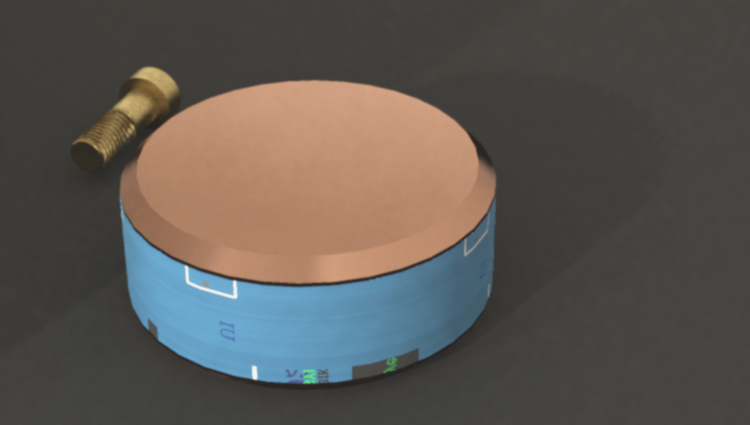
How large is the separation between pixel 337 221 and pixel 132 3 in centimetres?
19.6

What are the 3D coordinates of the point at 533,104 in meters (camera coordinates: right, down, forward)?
(0.044, -0.030, 0.491)

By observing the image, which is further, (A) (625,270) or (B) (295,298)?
(A) (625,270)

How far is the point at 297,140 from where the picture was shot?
40.4 centimetres

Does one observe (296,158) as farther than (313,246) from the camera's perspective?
Yes

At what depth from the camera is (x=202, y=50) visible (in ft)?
1.705

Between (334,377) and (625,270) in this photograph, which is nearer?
(334,377)

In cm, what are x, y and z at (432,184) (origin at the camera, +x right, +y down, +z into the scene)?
(1.3, -0.6, 38.8)

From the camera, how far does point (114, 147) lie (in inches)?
17.95

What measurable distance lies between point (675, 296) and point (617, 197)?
0.146ft

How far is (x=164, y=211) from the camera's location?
0.379 m

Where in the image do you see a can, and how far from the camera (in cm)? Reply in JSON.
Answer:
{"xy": [309, 234], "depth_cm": 37.1}

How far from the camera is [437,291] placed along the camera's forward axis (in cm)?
37.7

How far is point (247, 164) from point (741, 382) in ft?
0.392

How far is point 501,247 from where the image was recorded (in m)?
0.430

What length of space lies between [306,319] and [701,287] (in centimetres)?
10.3

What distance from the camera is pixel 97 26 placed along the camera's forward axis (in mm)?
533

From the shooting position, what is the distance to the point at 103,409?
37.7 cm
